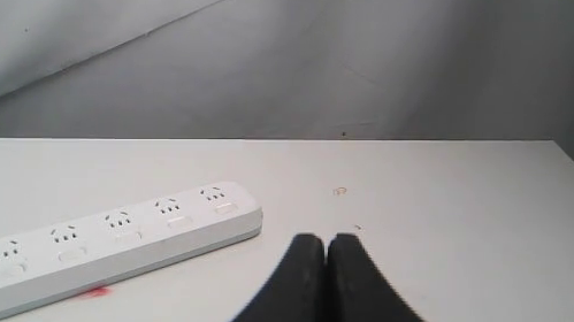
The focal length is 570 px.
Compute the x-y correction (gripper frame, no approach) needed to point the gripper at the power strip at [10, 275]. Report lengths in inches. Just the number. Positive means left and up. [8.5, -6.0]
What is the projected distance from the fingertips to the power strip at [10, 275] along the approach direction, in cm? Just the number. 24.7
